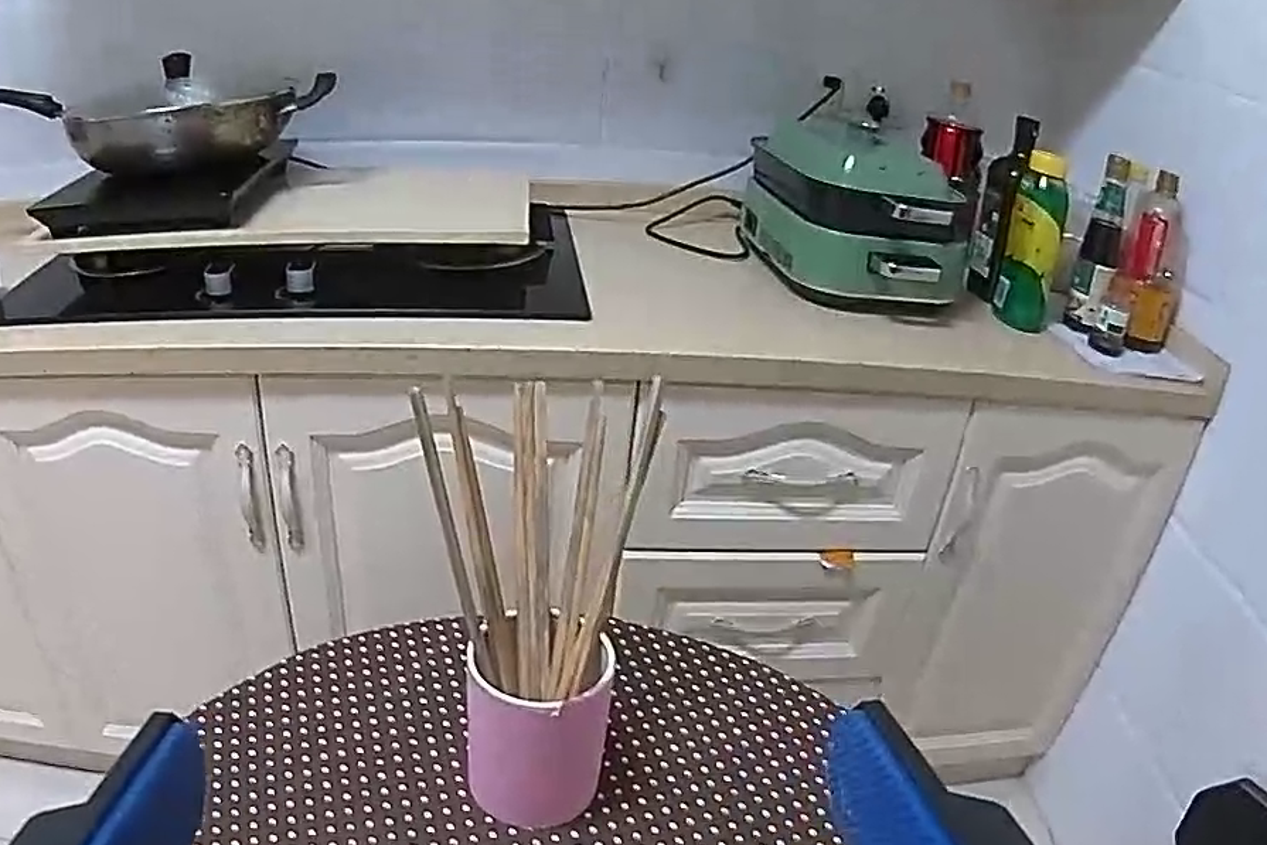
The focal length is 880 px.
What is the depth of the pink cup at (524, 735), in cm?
47.8
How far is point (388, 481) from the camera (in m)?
0.944
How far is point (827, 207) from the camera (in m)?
0.937
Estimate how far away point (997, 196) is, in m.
1.002
